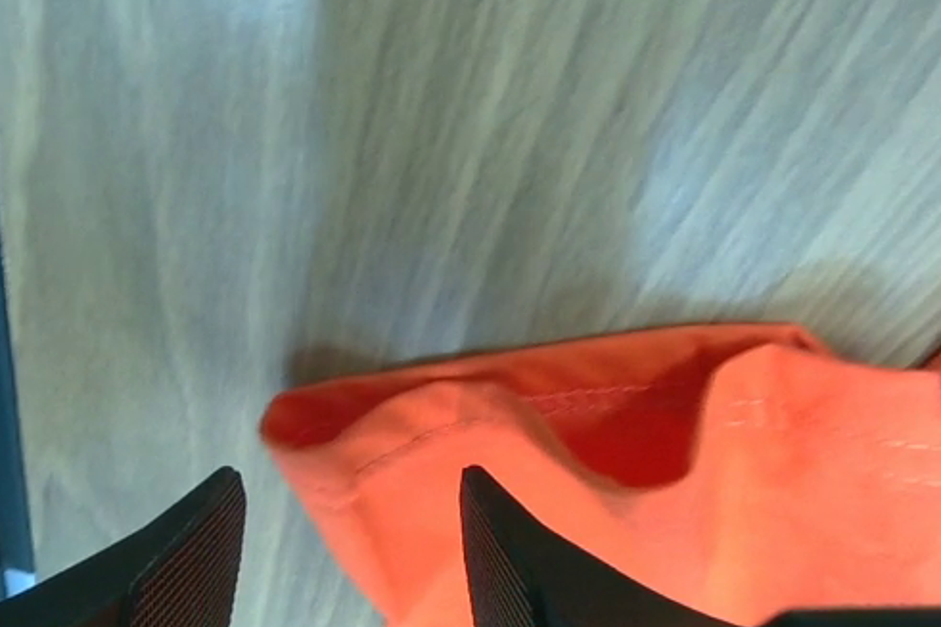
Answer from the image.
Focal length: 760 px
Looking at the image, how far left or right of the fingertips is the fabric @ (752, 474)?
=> 3.1 in right, approximately.
